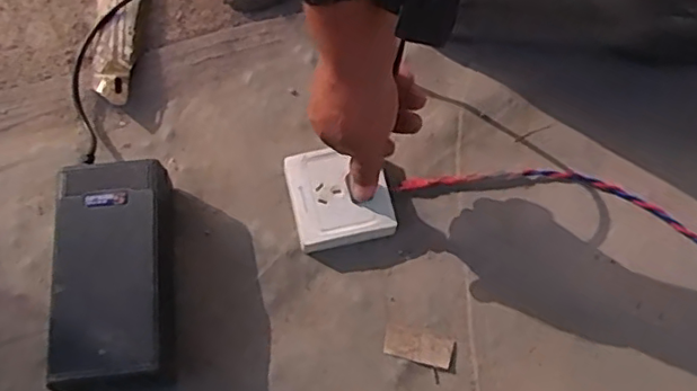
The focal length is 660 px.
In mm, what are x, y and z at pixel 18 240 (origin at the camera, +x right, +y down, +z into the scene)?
(-285, 39, 574)

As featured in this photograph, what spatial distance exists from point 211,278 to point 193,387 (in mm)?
92

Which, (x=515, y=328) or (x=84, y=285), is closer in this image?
(x=84, y=285)

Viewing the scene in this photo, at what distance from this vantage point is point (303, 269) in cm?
57.5

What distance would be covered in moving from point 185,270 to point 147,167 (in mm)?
97

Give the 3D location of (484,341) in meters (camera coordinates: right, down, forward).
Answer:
(0.117, 0.126, 0.557)

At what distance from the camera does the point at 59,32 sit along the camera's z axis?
0.666m

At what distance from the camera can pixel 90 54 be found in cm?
63.8

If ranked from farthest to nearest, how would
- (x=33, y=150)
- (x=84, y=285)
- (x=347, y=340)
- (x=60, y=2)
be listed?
(x=60, y=2) → (x=33, y=150) → (x=347, y=340) → (x=84, y=285)

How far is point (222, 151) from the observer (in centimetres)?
61.3

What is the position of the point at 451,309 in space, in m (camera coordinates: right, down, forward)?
(0.090, 0.099, 0.566)

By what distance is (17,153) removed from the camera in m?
0.608

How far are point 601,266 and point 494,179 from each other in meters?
0.124

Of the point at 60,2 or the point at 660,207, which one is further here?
the point at 60,2

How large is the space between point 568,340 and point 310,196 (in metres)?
0.255

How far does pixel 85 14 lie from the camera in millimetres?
674

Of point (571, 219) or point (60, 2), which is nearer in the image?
point (571, 219)

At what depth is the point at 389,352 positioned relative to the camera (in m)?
0.548

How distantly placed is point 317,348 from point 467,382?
0.129 metres

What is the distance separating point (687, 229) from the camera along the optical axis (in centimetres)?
59.4

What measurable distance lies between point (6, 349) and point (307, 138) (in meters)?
0.310

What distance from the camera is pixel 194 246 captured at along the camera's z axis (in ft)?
1.909

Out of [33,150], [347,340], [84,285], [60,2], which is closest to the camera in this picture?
[84,285]
